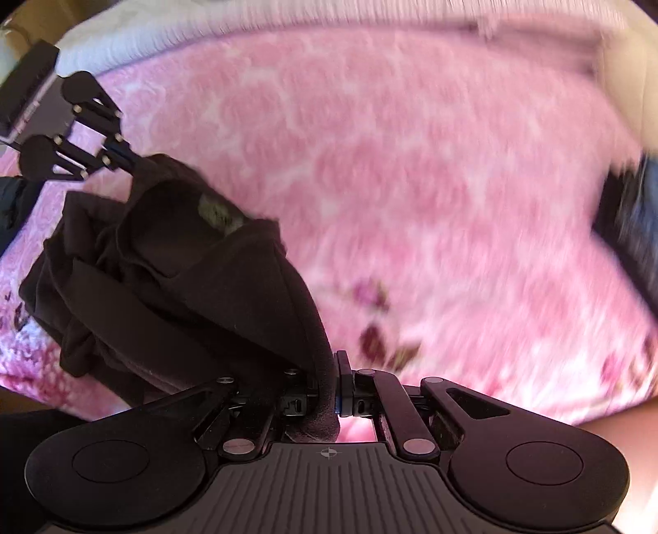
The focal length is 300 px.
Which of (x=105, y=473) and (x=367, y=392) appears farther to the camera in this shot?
(x=367, y=392)

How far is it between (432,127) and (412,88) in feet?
0.319

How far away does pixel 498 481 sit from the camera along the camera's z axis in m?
0.042

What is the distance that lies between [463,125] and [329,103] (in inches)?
8.35

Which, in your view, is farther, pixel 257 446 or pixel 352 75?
pixel 352 75

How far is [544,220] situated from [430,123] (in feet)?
0.731

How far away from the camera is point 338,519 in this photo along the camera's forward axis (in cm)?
3.9

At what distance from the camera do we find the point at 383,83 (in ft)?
1.371

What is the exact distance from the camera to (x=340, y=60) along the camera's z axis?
431 millimetres

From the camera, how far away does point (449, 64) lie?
0.442 m

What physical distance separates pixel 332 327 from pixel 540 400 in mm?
289

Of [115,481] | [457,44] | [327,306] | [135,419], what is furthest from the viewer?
[457,44]

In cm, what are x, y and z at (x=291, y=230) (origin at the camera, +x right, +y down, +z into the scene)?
(-3.7, -6.7, 36.1)

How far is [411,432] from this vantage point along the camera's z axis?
62mm

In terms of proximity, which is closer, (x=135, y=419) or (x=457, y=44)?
(x=135, y=419)

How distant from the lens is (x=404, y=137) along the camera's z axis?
15.34 inches

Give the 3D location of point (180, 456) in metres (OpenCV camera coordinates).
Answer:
(-0.029, 0.035, 0.050)

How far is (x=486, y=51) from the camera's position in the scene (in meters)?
0.468

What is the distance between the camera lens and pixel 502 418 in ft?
0.200

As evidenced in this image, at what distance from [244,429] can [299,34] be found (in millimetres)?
663

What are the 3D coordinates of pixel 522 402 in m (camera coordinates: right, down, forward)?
(0.248, 0.144, 0.299)

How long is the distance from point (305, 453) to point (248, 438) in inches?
0.54

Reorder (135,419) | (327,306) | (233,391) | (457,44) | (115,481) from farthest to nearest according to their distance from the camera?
(457,44)
(327,306)
(233,391)
(135,419)
(115,481)
